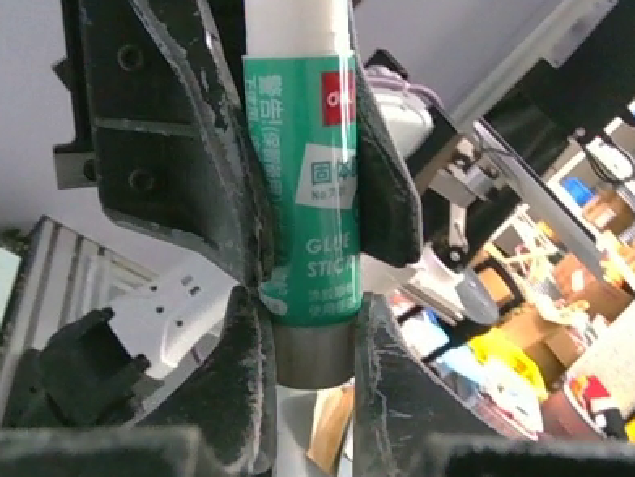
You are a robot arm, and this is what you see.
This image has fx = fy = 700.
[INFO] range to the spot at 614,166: 4056 millimetres
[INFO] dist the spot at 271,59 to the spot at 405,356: 53 millimetres
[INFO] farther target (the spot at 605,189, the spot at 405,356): the spot at 605,189
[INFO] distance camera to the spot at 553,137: 948 millimetres
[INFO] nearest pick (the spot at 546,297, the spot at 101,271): the spot at 101,271
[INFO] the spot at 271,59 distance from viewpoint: 116 millimetres
